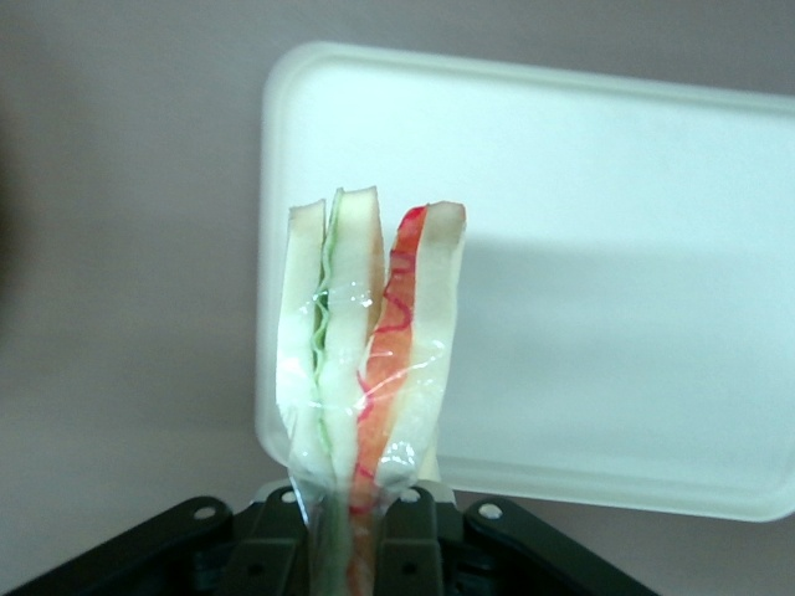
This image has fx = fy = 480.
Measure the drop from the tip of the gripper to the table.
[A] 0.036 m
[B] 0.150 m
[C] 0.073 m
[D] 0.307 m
B
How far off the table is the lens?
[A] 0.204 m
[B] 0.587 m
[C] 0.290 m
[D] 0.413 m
C
